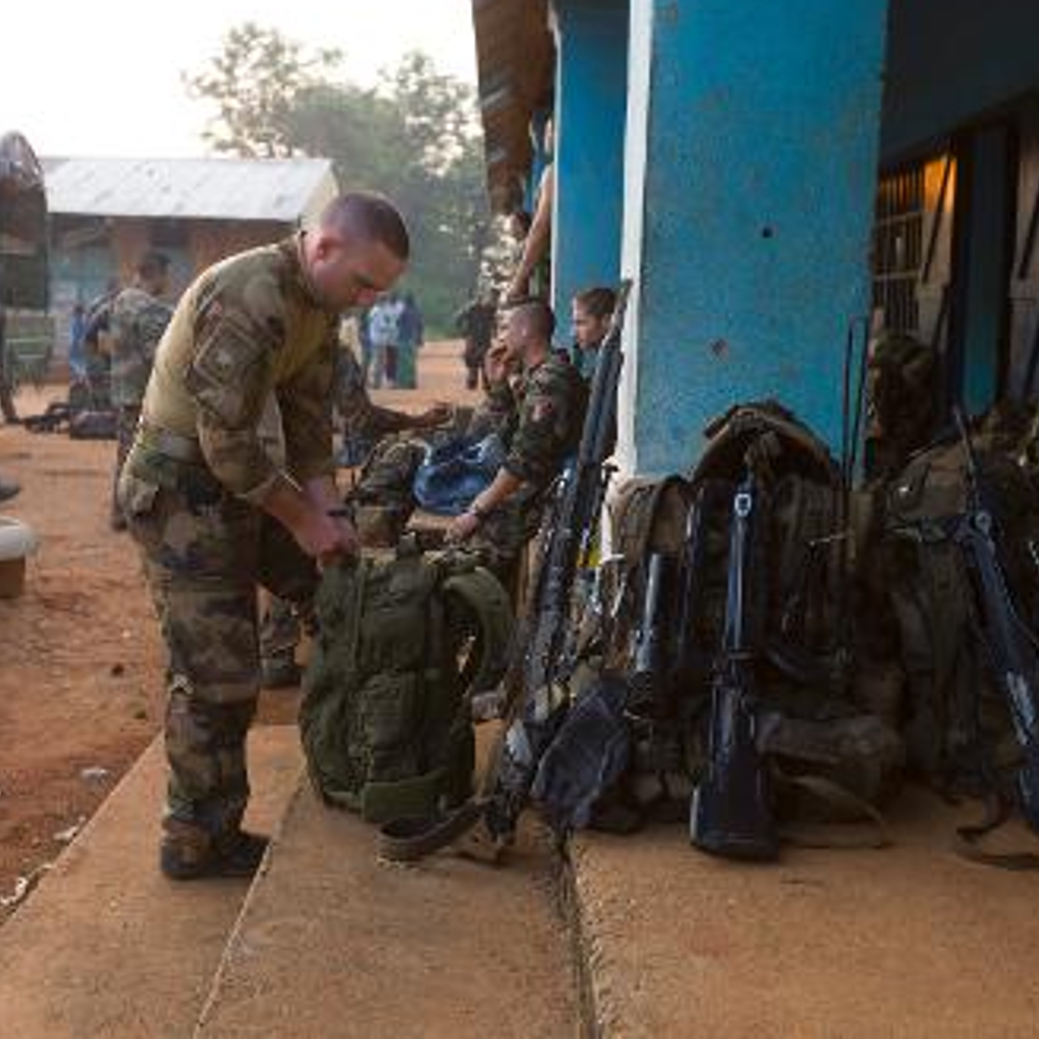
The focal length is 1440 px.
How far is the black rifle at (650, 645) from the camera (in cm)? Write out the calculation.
Edges: (659, 552), (643, 720)
Real size ~ 35.4 cm
Apparent size = sqrt((659 - 643)**2 + (720 - 552)**2) = 169 px
Distance = focal length * real size / apparent size = 1440 * 35.4 / 169 = 301.6 cm
